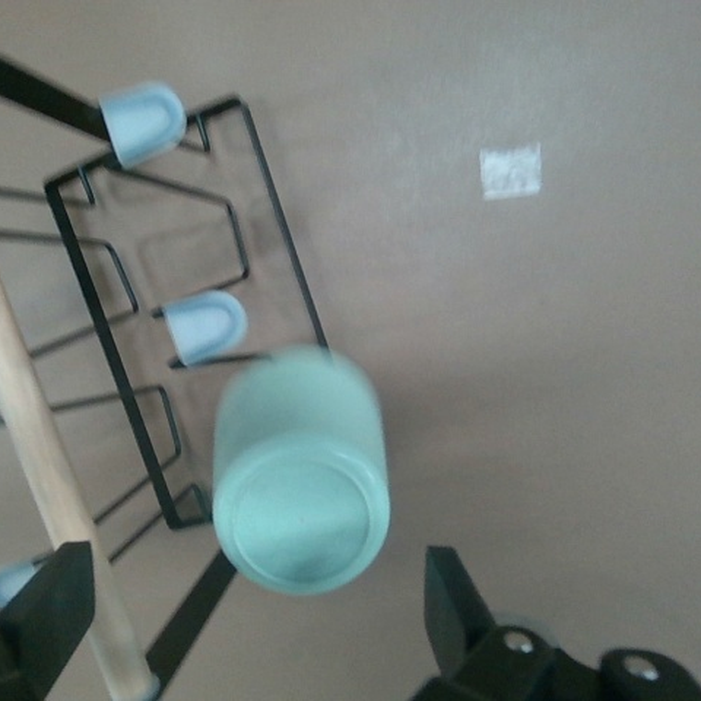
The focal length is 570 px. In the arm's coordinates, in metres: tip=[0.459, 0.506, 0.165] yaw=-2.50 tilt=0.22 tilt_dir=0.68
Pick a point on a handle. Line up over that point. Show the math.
Handle: at (0, 345)
Going straight down, the gripper lands at: (287, 519)
Error right in the image ~ -0.080 m
Error up in the image ~ 0.062 m
Image right, in the arm's axes = (cos(yaw), sin(yaw)) = (cos(-2.50), sin(-2.50)) = (-0.801, -0.598)
Image up, in the arm's axes = (-sin(yaw), cos(yaw)) = (0.598, -0.801)
Move = error right * image right + error up * image up = -0.080 * (-0.801, -0.598) + 0.062 * (0.598, -0.801) = (0.101, -0.002) m
Target = tip + move = (0.459, 0.506) + (0.101, -0.002) = (0.560, 0.504) m
Length of the move = sqrt(0.101**2 + (-0.002)**2) = 0.101 m
Lined up before moving (within 0.02 m)? 0.101 >= 0.02, so no
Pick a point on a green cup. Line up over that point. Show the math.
Green cup: at (300, 476)
Going straight down, the gripper lands at: (287, 519)
Error right in the image ~ 0.004 m
Error up in the image ~ 0.016 m
Image right, in the arm's axes = (cos(yaw), sin(yaw)) = (cos(-2.50), sin(-2.50)) = (-0.801, -0.598)
Image up, in the arm's axes = (-sin(yaw), cos(yaw)) = (0.598, -0.801)
Move = error right * image right + error up * image up = 0.004 * (-0.801, -0.598) + 0.016 * (0.598, -0.801) = (0.006, -0.015) m
Target = tip + move = (0.459, 0.506) + (0.006, -0.015) = (0.465, 0.491) m
Length of the move = sqrt(0.006**2 + (-0.015)**2) = 0.016 m
Lined up before moving (within 0.02 m)? 0.016 < 0.02, so yes
